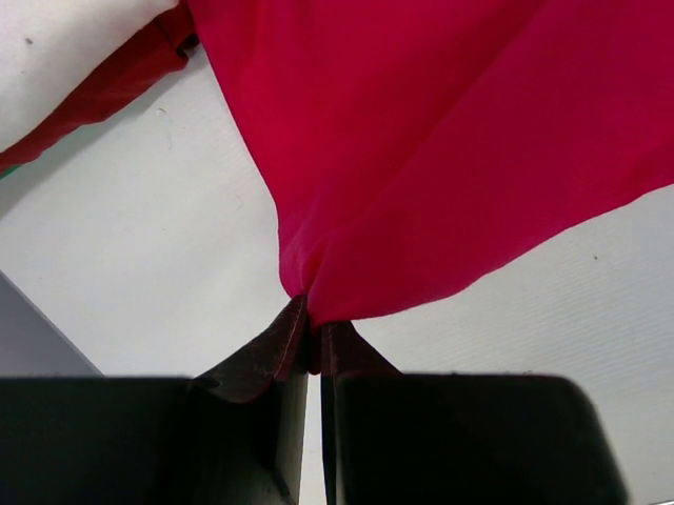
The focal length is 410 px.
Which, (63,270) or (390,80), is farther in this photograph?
(63,270)

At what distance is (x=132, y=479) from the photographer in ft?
0.096

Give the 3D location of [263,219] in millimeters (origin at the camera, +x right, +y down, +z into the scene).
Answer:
(-41, -24, 248)

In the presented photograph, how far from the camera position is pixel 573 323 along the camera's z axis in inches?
9.29

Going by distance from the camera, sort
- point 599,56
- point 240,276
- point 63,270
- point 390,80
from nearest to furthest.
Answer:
point 599,56
point 390,80
point 240,276
point 63,270

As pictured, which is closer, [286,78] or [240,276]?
[286,78]

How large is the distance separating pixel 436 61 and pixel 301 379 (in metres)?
0.156

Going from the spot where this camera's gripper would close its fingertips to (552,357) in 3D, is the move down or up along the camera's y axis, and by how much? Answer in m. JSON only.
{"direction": "down", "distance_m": 0.043}

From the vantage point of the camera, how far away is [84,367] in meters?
0.337

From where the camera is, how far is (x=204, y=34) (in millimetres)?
196

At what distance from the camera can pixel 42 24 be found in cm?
14.5

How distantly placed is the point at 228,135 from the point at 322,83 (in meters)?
0.063

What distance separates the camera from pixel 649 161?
176 millimetres

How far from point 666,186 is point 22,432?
0.254 metres

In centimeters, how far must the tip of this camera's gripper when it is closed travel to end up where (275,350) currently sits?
5.7

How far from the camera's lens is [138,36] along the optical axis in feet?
0.595

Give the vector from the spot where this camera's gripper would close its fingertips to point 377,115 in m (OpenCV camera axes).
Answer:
(0.028, -0.087, 0.051)

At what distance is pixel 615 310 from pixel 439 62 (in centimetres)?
16.8

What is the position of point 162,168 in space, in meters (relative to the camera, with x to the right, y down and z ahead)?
(-0.102, -0.054, 0.247)

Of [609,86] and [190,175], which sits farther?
[190,175]

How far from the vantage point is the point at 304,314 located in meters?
0.123

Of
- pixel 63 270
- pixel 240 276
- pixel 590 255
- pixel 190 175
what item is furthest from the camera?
pixel 63 270

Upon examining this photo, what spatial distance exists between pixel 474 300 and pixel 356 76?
141mm

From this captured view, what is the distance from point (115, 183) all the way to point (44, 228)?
0.074 meters

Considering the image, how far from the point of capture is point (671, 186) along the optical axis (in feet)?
0.645

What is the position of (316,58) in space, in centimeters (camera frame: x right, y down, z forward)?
(-0.8, -9.6, 19.6)

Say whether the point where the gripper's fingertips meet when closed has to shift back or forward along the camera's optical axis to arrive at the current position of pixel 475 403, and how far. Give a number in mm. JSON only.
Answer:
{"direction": "back", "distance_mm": 117}
